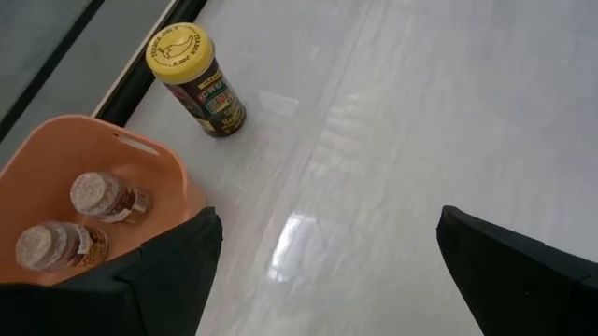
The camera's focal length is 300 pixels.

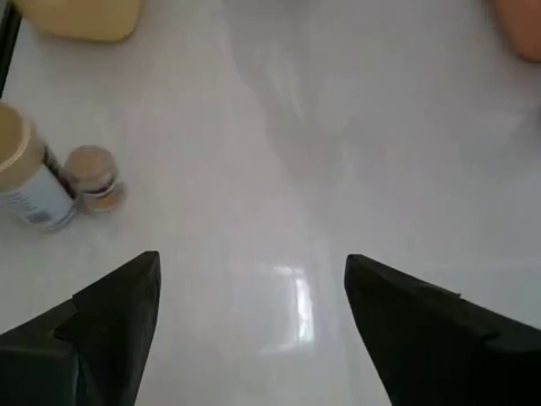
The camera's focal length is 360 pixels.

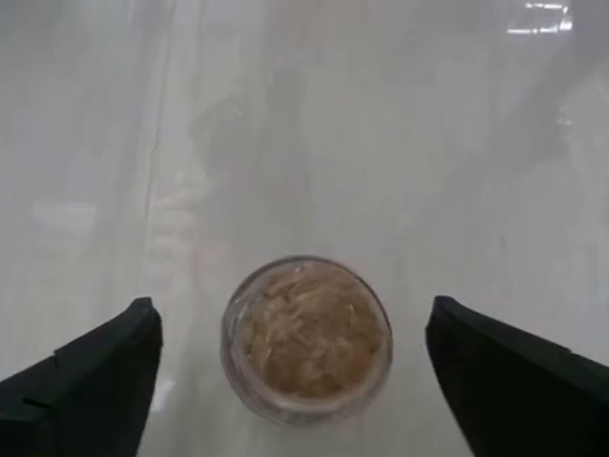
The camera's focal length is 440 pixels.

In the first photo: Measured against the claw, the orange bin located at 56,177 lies left.
